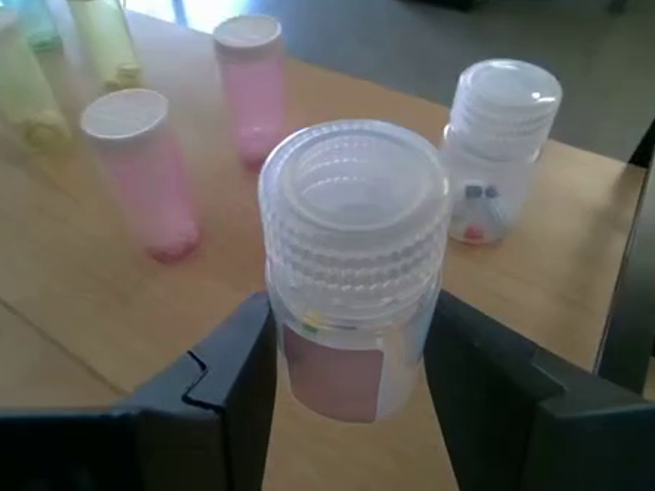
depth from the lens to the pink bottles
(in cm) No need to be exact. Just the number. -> 15
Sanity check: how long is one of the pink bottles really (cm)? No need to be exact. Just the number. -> 6
